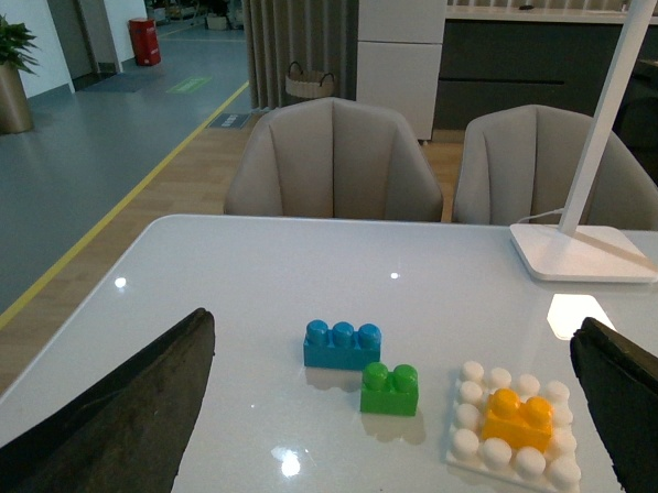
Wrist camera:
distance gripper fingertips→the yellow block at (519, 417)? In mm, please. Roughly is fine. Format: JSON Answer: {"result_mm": 415}
